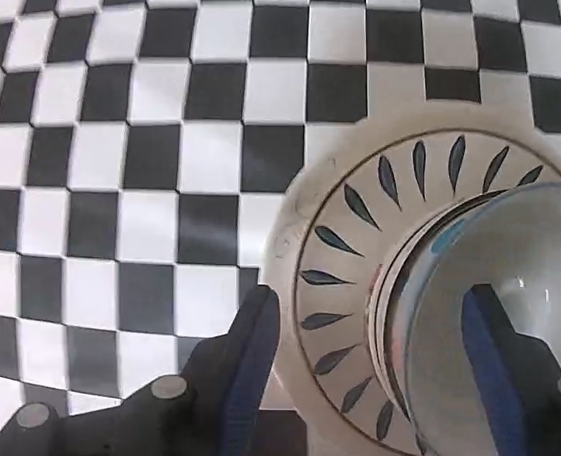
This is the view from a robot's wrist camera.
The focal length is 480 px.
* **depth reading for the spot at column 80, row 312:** 26.4 centimetres.
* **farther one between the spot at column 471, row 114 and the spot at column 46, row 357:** The spot at column 46, row 357.
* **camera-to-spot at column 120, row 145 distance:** 27.0 centimetres.
